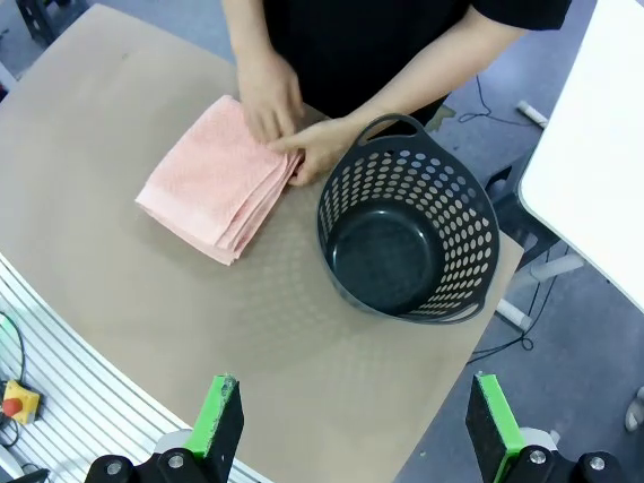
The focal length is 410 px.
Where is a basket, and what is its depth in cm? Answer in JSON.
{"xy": [408, 221], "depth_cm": 71.3}
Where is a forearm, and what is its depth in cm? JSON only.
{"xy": [468, 48], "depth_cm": 53.1}
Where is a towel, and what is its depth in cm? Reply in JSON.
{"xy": [211, 191], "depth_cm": 63.8}
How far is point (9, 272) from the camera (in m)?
0.759
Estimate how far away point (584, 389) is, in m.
1.638
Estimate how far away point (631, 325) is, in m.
1.719
